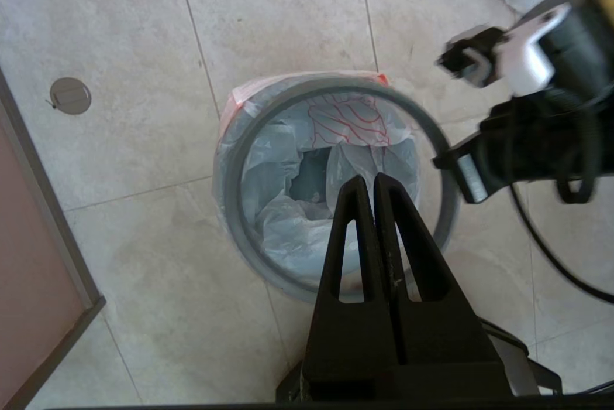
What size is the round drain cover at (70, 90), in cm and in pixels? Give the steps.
Actual size: about 5.8 cm
Edges: (70, 78), (70, 113)
Apparent size = 113 - 78 = 35 px
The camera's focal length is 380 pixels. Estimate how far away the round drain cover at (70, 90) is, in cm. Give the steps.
Depth = focal length * actual size / apparent size = 380 * 5.8 / 35 = 63.0 cm
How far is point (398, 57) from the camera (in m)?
0.718
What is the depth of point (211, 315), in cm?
76.2
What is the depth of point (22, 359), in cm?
51.2
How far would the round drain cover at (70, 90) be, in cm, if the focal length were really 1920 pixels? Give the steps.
Depth = focal length * actual size / apparent size = 1920 * 5.8 / 35 = 318.2 cm
